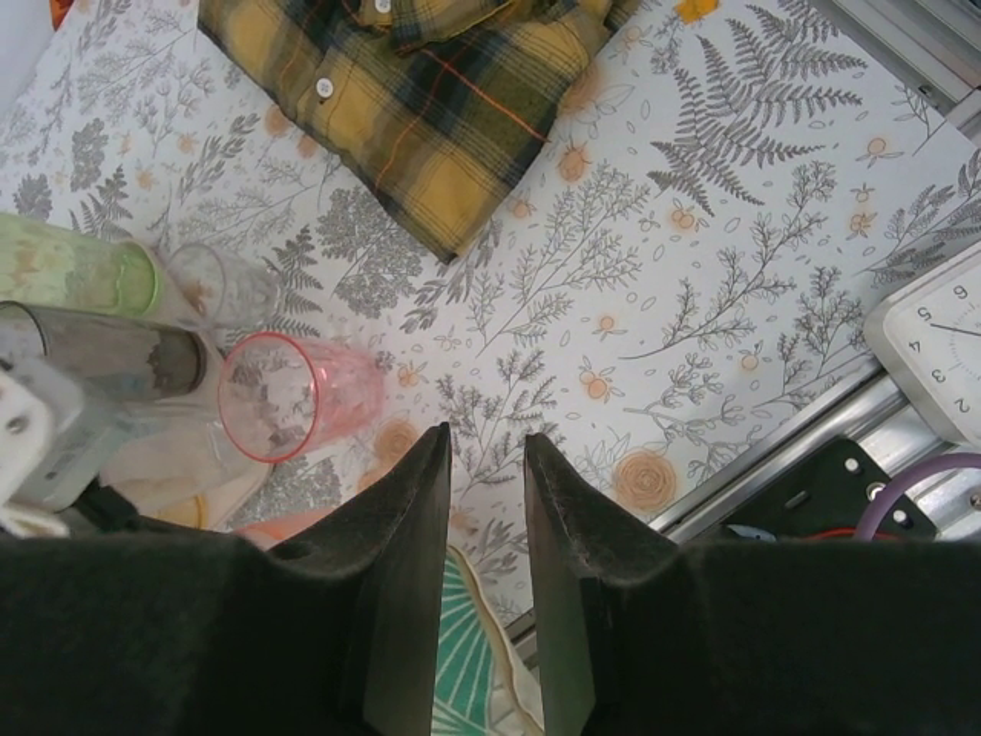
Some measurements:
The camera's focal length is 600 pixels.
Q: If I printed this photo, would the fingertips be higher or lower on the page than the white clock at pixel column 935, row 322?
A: In the photo, the fingertips appear lower than the white clock at pixel column 935, row 322.
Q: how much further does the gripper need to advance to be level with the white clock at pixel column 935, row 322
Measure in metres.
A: Around 0.126 metres to go.
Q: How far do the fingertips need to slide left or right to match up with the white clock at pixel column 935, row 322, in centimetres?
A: Close to 21.9 centimetres to the right.
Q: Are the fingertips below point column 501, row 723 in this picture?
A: No.
